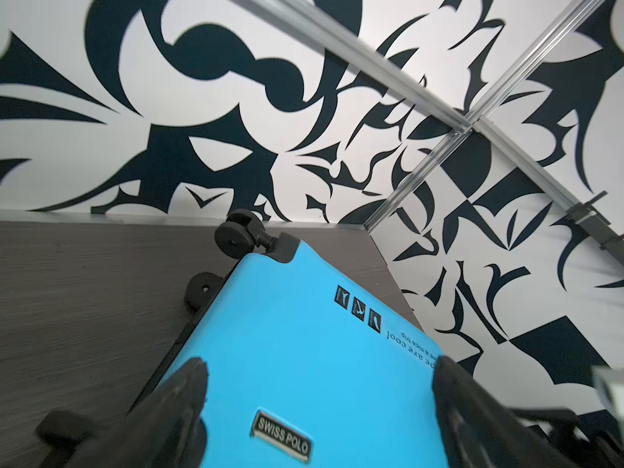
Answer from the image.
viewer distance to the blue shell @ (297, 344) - 11 inches
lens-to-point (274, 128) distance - 20 inches
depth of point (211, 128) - 18 inches
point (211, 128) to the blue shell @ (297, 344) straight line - 15 inches
